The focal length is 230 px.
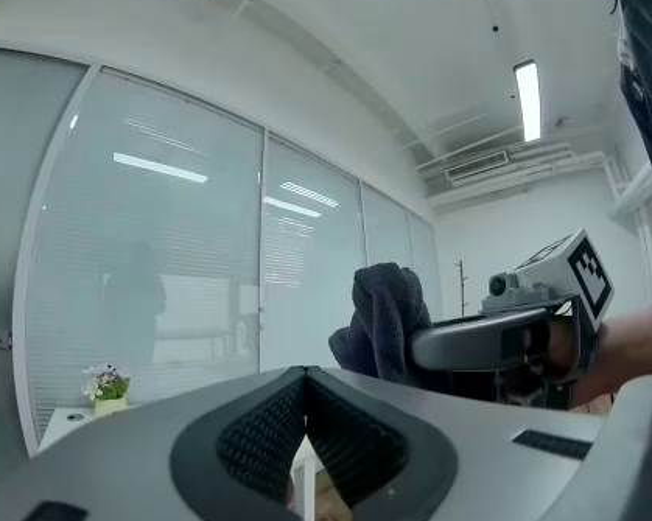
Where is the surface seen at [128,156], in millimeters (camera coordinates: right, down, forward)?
(-908, -484, 813)

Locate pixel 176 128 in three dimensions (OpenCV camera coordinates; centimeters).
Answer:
(-77.6, -70.0, 98.7)

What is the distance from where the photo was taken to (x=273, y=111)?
145.7cm

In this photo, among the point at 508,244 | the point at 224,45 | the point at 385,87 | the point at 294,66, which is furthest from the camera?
the point at 508,244

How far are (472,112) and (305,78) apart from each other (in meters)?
1.954

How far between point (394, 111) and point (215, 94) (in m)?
2.071

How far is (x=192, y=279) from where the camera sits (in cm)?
99.1

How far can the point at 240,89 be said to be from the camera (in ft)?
4.200

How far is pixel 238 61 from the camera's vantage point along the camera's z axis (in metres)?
1.286

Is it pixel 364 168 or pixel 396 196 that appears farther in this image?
pixel 396 196

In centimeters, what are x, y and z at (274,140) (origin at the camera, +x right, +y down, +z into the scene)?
(-33.8, -81.3, 145.1)

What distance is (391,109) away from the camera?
240.1 centimetres

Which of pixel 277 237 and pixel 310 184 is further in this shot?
pixel 310 184

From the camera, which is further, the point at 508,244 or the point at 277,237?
the point at 508,244

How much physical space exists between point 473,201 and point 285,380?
378.8 cm

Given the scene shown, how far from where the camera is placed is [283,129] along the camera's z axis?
1.505m

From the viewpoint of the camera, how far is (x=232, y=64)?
4.089 feet

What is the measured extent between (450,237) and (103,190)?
3.728 meters

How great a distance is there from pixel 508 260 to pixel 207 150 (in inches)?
137.93

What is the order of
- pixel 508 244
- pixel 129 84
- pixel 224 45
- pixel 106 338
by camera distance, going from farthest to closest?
pixel 508 244 > pixel 224 45 > pixel 129 84 > pixel 106 338

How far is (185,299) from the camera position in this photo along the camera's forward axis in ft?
3.145

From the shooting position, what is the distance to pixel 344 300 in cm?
170.9

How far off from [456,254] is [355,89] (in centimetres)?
250.9
